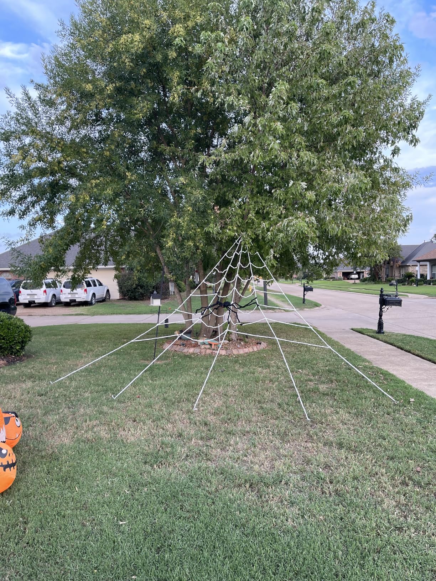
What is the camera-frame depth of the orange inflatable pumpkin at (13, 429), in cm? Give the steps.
Opposite edges: (9, 411), (12, 448)
True size across the view ≈ 33.5 cm
Size in pixels = √((12 - 9)² + (448 - 411)²) = 37 px
Focal length ≈ 400 px
Distance from the camera = focal length × true size / size in pixels = 400 × 33.5 / 37 = 362.2 cm
